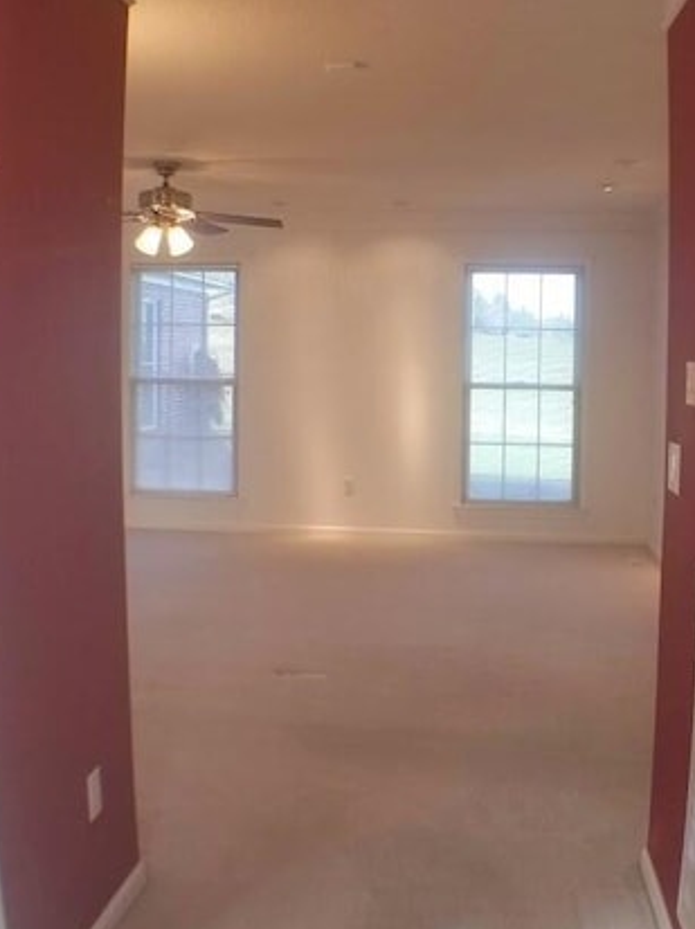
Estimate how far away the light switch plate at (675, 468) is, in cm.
211.5
